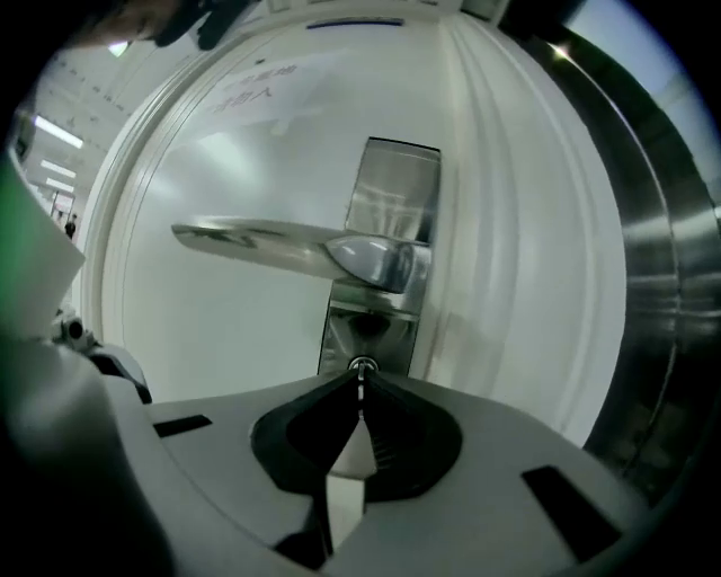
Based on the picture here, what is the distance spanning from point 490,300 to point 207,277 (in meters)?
0.238

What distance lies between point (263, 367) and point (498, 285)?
7.51 inches

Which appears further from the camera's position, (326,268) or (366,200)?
(366,200)

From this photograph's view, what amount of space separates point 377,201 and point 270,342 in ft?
0.462

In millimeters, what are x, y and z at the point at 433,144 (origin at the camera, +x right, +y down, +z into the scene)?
(64, -127, 121)

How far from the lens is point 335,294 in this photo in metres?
0.116

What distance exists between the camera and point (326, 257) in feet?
0.198

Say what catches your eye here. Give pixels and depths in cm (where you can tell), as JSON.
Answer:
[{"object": "white door", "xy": [225, 326], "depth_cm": 13.2}, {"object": "metal plate", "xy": [394, 192], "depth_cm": 12.0}, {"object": "door lock", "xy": [362, 364]}, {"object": "lever handle", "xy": [282, 241], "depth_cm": 6.3}]

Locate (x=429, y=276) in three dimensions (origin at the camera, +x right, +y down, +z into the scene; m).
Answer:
(0.050, -0.007, 0.120)

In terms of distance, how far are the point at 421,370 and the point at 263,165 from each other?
23.1 cm

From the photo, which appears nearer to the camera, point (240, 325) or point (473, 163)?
point (473, 163)

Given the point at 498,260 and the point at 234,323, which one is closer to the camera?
the point at 498,260

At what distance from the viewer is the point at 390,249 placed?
0.063 meters

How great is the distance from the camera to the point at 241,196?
5.25 inches

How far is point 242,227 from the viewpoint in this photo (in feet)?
0.208

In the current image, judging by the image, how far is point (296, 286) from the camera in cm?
12.6

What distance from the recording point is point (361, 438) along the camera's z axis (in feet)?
0.387

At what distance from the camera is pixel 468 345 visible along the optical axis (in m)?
0.095
